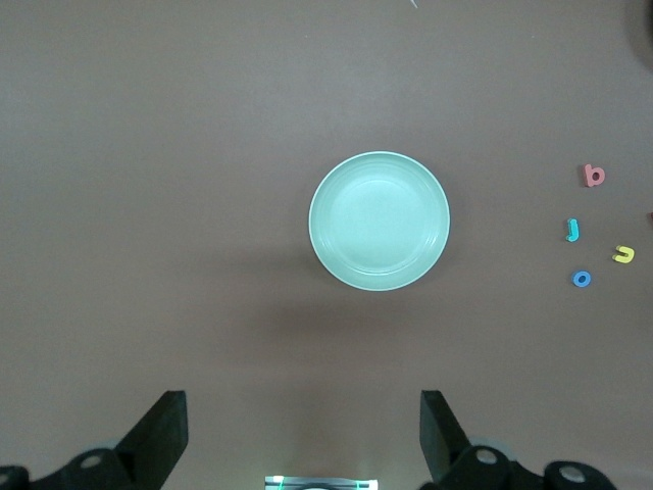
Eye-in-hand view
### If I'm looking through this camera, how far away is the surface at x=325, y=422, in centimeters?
~65.1 cm.

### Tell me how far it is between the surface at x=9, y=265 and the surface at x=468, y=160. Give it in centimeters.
~71.0 cm.

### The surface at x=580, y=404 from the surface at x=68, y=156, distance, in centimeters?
~87.7 cm.

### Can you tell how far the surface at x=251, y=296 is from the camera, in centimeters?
~60.8 cm.

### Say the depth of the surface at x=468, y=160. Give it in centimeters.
~55.9 cm.

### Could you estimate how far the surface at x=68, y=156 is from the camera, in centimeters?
~56.9 cm.

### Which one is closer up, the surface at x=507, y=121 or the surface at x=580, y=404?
The surface at x=507, y=121.

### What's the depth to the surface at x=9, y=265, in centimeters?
~60.6 cm.

